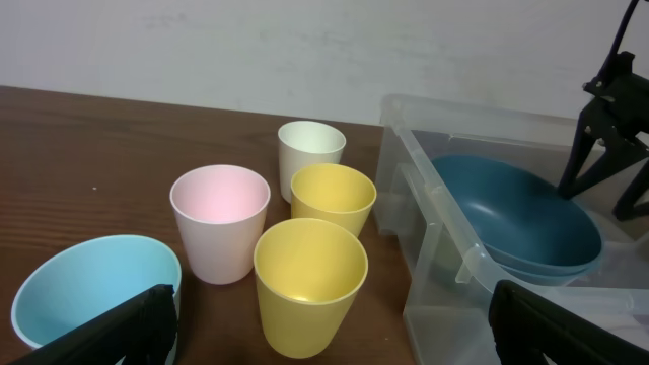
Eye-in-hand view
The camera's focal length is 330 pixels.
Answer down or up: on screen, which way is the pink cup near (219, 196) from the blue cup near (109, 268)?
Up
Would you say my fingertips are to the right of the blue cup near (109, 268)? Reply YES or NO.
YES
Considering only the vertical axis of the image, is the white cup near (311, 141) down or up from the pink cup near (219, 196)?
Up
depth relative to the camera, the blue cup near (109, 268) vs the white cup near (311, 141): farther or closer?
Closer
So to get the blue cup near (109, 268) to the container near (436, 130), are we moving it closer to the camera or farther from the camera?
Farther
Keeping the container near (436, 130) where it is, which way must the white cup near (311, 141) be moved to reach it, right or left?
Right
